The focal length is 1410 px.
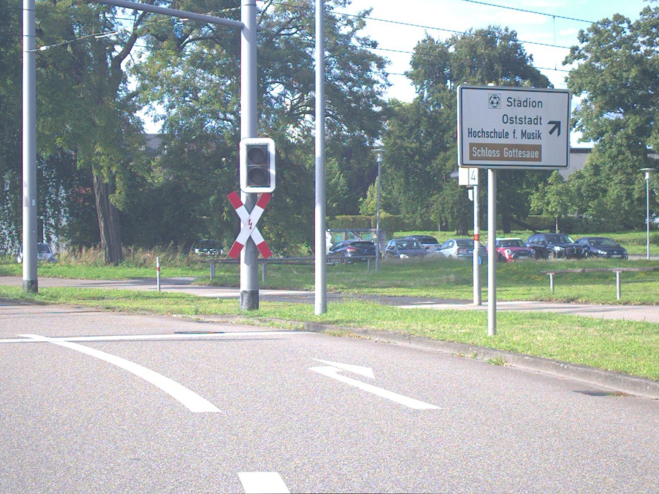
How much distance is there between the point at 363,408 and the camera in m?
12.1

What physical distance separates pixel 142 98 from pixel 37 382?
3156 centimetres

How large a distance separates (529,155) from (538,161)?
0.15 meters

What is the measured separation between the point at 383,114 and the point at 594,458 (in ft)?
148

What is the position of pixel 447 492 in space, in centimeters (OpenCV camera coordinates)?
(69, 143, 826)

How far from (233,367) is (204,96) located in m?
38.2

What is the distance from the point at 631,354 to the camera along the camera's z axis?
16.6 meters

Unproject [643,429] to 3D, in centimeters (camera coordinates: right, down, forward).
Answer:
(248, 143, 1117)

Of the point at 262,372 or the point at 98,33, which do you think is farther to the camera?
the point at 98,33

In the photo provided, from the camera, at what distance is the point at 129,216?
48.0m

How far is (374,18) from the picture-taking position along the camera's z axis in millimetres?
55292

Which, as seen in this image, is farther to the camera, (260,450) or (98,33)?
(98,33)

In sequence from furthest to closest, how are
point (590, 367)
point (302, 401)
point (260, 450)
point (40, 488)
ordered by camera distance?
point (590, 367) > point (302, 401) > point (260, 450) > point (40, 488)

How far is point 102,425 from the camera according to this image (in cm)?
1082

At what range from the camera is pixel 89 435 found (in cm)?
1037

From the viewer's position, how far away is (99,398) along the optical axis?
12642mm

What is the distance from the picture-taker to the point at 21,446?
31.9 ft

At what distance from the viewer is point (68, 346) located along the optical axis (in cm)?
1843

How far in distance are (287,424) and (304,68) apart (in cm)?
4175

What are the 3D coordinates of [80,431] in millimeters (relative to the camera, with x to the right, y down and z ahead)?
(-1859, 1365, 10536)

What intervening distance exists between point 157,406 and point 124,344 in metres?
6.95

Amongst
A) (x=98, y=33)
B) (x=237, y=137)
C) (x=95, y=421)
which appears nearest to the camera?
(x=95, y=421)
